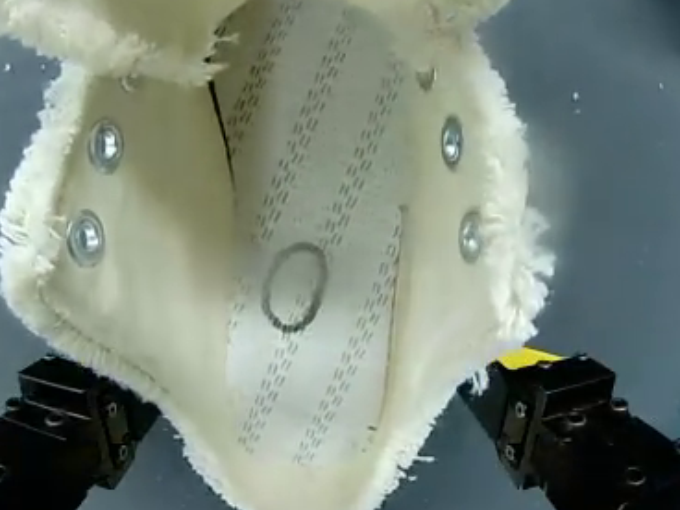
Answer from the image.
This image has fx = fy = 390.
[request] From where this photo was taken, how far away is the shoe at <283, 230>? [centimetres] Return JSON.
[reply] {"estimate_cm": 14.0}
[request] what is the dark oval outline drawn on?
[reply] It's on the pale stitched strip down the middle of the cream fabric piece.
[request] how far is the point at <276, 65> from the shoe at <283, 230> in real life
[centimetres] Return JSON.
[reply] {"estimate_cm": 6.2}
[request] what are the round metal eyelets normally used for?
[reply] They're normally used for threading laces through.
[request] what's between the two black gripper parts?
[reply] A cream fabric shoe piece with frayed edges is between them.
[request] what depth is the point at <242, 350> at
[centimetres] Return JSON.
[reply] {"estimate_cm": 14.3}
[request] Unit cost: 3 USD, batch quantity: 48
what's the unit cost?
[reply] The unit cost is 3 USD.
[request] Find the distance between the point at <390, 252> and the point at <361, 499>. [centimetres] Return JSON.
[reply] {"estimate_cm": 9.2}
